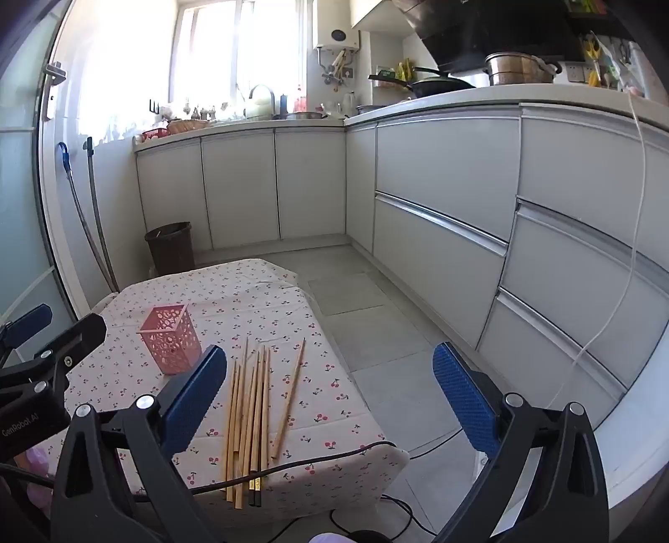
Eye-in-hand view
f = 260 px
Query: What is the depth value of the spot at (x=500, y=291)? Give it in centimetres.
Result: about 54 cm
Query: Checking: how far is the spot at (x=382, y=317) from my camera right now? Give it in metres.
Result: about 0.95 m
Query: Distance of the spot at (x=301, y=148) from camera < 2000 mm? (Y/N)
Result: Y
